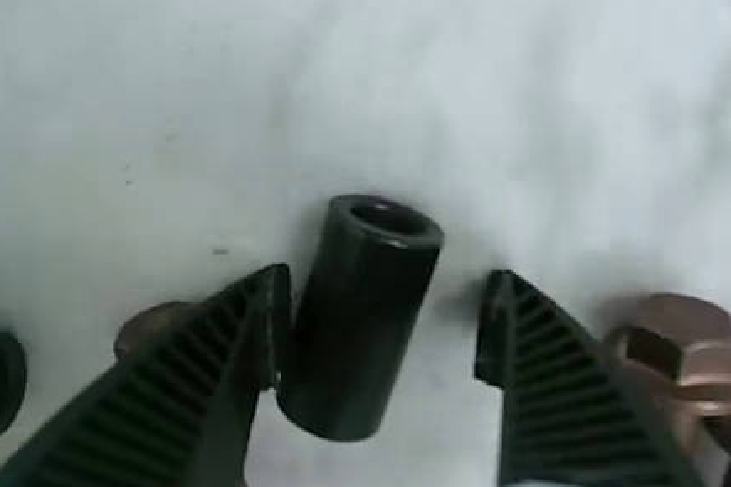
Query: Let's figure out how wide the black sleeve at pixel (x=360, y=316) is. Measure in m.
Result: 0.019 metres
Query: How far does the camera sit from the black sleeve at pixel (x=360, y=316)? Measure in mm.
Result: 125 millimetres
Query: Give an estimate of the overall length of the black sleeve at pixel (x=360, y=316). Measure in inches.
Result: 1.7 inches
